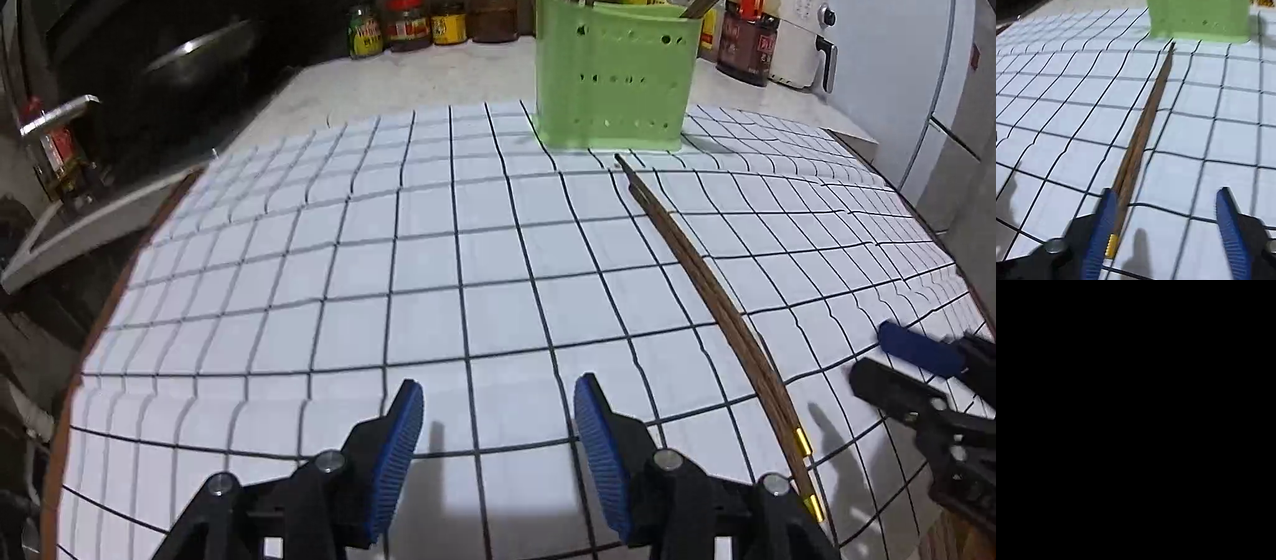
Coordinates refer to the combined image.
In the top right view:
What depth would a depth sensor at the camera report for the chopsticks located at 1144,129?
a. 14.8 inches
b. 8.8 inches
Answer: b.
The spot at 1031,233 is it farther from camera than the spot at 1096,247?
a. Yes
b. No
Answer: a.
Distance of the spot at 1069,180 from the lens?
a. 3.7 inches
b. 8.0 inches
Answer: b.
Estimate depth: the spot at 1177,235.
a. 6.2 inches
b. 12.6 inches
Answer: a.
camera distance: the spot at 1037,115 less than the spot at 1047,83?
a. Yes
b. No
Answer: a.
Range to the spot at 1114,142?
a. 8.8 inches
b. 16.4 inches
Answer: a.
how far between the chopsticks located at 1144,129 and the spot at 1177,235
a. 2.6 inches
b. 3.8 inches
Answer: b.
